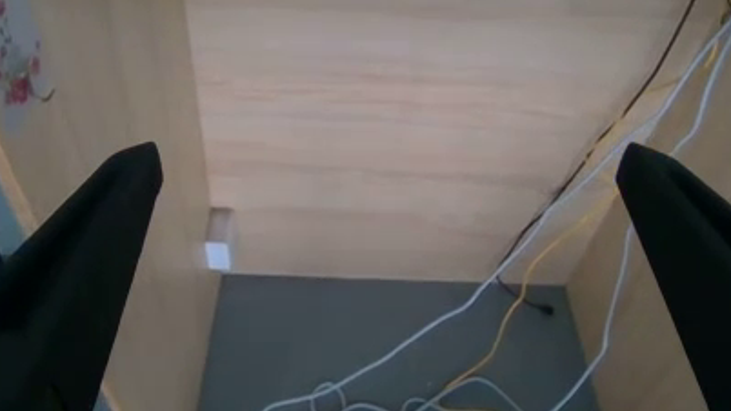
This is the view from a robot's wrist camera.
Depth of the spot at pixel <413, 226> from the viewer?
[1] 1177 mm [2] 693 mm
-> 1
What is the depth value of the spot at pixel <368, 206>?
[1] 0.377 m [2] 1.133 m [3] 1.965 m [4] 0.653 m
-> 2
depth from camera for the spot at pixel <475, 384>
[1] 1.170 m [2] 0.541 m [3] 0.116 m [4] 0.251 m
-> 1
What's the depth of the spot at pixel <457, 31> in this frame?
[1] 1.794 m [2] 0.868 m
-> 2
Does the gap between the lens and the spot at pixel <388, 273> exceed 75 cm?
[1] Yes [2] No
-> 1
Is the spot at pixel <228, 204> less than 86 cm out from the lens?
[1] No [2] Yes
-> 1
